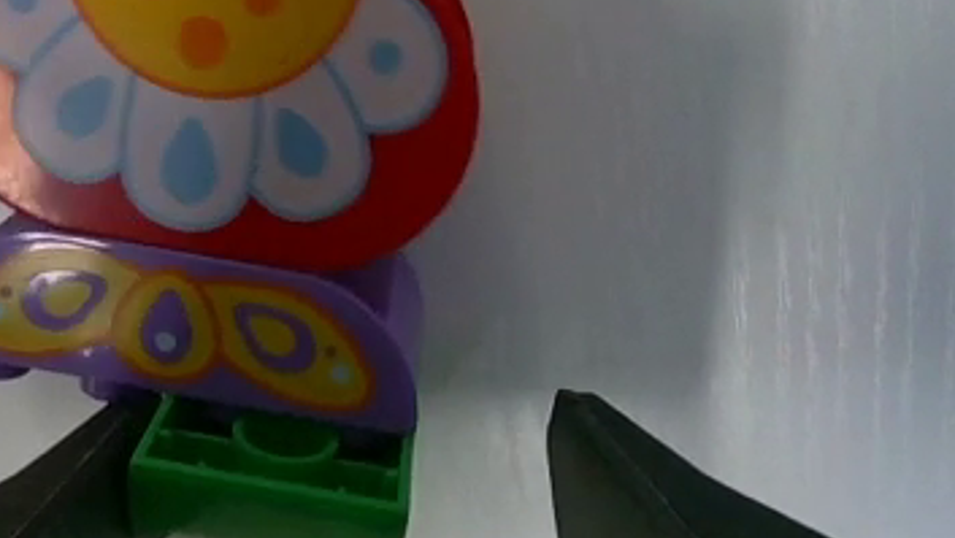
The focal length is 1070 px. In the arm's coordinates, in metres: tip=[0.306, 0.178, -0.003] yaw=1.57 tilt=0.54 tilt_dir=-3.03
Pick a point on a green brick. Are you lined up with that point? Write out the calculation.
Green brick: pixel (282, 482)
Spot straight below the gripper: (354, 427)
Error right in the image ≈ -0.007 m
Error up in the image ≈ 0.004 m
Image right, in the arm's axes = (cos(yaw), sin(yaw)) = (cos(1.57), sin(1.57)) = (0.001, 1.000)
Image up, in the arm's axes = (-sin(yaw), cos(yaw)) = (-1.000, 0.001)
Move = error right × image right + error up × image up = -0.007 × (0.001, 1.000) + 0.004 × (-1.000, 0.001) = (-0.004, -0.007) m
Goal = tip + move = (0.306, 0.178) + (-0.004, -0.007) = (0.302, 0.171) m
Distance to move = √((-0.004)² + (-0.007)²) = 0.008 m
Lined up (within 0.02 m)? 0.008 < 0.02, so yes
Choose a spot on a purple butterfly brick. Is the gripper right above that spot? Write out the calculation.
Purple butterfly brick: pixel (174, 320)
Spot straight below the gripper: (354, 427)
Error right in the image ≈ -0.020 m
Error up in the image ≈ 0.022 m
Image right, in the arm's axes = (cos(yaw), sin(yaw)) = (cos(1.57), sin(1.57)) = (0.001, 1.000)
Image up, in the arm's axes = (-sin(yaw), cos(yaw)) = (-1.000, 0.001)
Move = error right × image right + error up × image up = -0.020 × (0.001, 1.000) + 0.022 × (-1.000, 0.001) = (-0.022, -0.020) m
Goal = tip + move = (0.306, 0.178) + (-0.022, -0.020) = (0.284, 0.158) m
Distance to move = √((-0.022)² + (-0.020)²) = 0.030 m
Lined up (within 0.02 m)? 0.030 ≥ 0.02, so no
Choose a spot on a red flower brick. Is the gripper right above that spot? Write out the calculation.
Red flower brick: pixel (198, 68)
Spot straight below the gripper: (354, 427)
Error right in the image ≈ -0.015 m
Error up in the image ≈ 0.052 m
Image right, in the arm's axes = (cos(yaw), sin(yaw)) = (cos(1.57), sin(1.57)) = (0.001, 1.000)
Image up, in the arm's axes = (-sin(yaw), cos(yaw)) = (-1.000, 0.001)
Move = error right × image right + error up × image up = -0.015 × (0.001, 1.000) + 0.052 × (-1.000, 0.001) = (-0.052, -0.015) m
Goal = tip + move = (0.306, 0.178) + (-0.052, -0.015) = (0.254, 0.163) m
Distance to move = √((-0.052)² + (-0.015)²) = 0.054 m
Lined up (within 0.02 m)? 0.054 ≥ 0.02, so no
